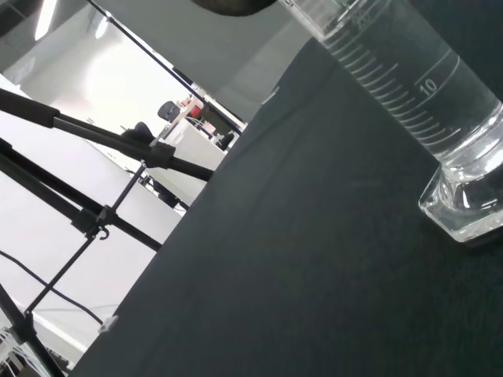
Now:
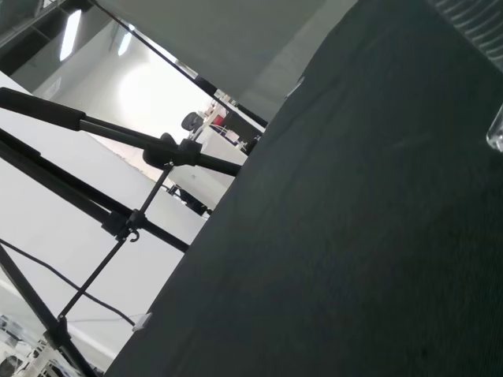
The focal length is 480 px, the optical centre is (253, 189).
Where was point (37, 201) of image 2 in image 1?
[5, 186]
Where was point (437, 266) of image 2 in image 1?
[369, 315]
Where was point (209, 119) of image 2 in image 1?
[186, 109]
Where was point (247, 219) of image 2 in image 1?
[215, 232]
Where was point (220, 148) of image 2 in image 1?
[195, 142]
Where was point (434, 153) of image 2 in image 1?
[379, 203]
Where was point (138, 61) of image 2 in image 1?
[114, 42]
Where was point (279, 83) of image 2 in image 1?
[257, 80]
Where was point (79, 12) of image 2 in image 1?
out of view
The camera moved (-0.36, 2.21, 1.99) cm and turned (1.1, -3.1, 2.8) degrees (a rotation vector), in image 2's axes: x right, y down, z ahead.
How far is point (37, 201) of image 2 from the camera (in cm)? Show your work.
Match in image 1: (5, 186)
Lens distortion: small
With the camera's turn undone = (5, 186) rotated by (-1.1, 3.1, -2.8) degrees = (37, 206)
Disparity in y = 206 - 201 = 5 px, too small to triangulate
Depth ≈ 200.1 cm
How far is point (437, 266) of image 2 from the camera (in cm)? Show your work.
Match in image 1: (369, 315)
Lens distortion: small
With the camera's turn undone = (369, 315) rotated by (-1.1, 3.1, -2.8) degrees = (404, 320)
Disparity in y = 320 - 266 = 54 px
Pixels from centre = 320 - 189 = 131 px
Depth = (focal length × move down - pixels from centre × move ahead) / disparity = (480 × 2.21 - 131 × 1.99) / 54 = (1060.8 - 260.69) / 54 = 800.11 / 54 = 14.8 cm
